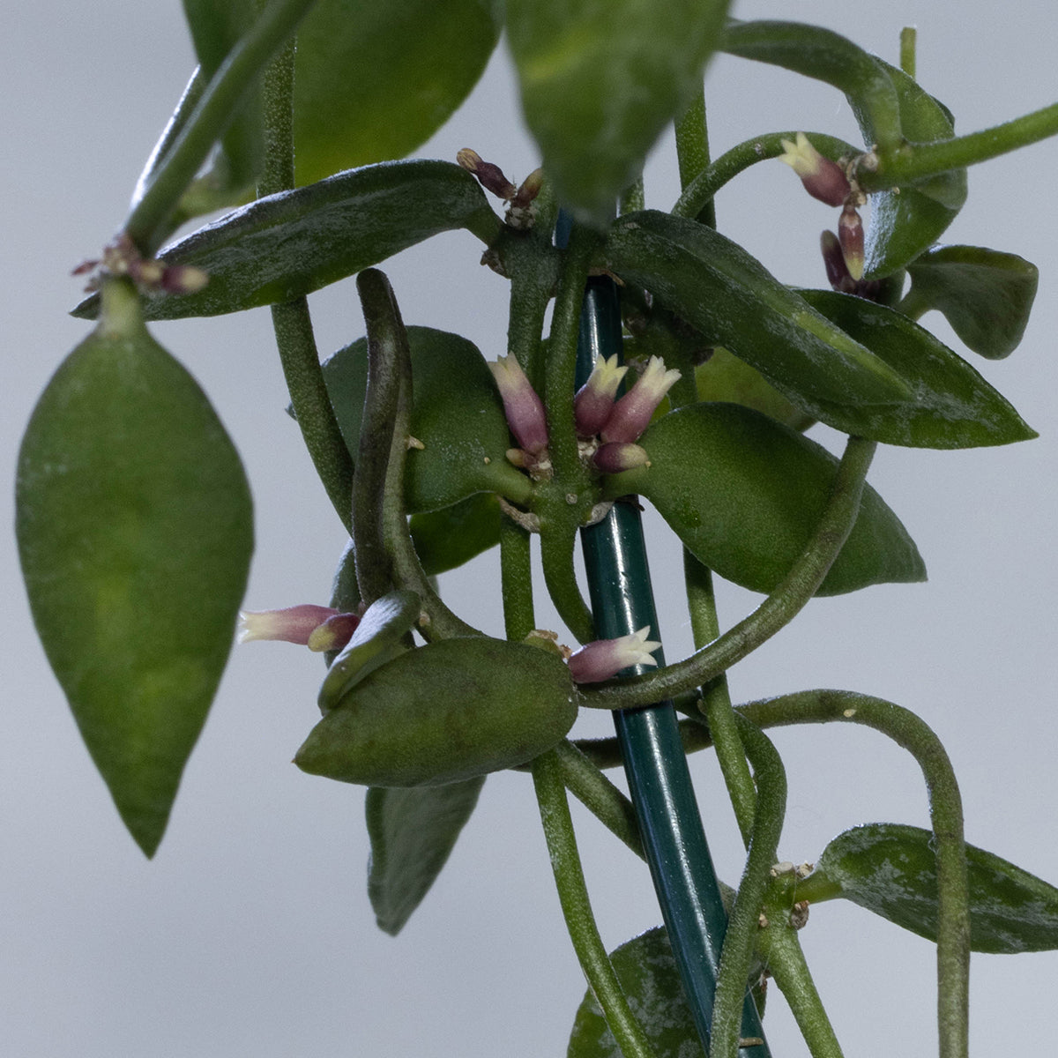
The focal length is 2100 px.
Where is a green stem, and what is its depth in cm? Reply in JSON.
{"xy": [767, 610], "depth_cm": 23.7}
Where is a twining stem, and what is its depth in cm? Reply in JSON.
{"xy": [296, 311], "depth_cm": 23.2}
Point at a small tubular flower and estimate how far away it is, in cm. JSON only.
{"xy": [290, 624], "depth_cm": 24.3}
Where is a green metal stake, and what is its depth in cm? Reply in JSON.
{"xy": [655, 728], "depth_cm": 23.9}
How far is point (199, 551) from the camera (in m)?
0.177
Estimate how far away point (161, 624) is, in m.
0.176
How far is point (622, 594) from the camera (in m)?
0.242
